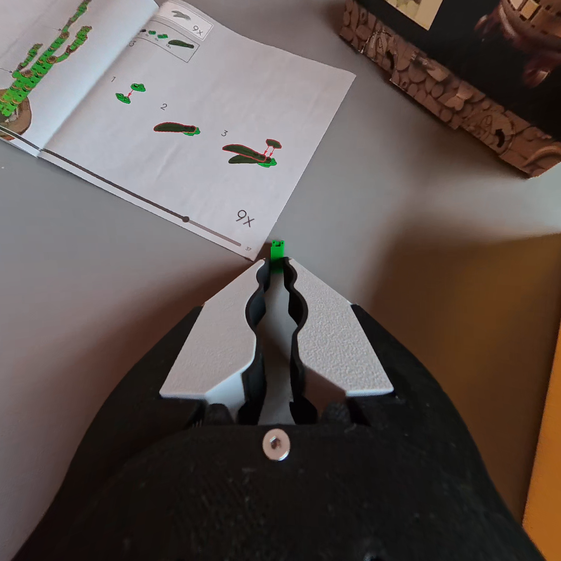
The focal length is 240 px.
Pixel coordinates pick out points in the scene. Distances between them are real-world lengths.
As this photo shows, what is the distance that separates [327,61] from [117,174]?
192mm

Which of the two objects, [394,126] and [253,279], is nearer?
[253,279]

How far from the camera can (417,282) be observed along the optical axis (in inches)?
5.96

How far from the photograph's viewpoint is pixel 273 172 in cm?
17.4

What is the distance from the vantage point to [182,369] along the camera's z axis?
0.230ft

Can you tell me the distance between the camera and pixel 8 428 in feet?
0.461

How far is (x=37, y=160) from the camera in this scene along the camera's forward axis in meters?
0.185

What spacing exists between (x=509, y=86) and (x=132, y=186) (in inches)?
9.92

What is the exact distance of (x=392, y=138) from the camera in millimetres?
177

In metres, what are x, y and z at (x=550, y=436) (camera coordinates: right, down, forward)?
(0.138, 0.080, 0.120)

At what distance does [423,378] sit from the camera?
67mm

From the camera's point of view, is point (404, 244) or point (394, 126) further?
point (394, 126)

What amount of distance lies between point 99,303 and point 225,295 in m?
0.112

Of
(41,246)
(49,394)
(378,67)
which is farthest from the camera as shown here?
(378,67)

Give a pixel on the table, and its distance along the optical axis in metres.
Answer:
(91, 273), 0.162 metres

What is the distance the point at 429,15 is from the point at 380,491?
239 mm

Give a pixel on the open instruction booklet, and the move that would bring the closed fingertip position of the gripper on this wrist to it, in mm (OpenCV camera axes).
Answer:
[212, 106], offset (-53, -126, 35)

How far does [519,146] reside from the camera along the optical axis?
15.4cm

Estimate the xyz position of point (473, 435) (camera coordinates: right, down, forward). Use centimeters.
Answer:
(10.7, 8.6, 13.0)
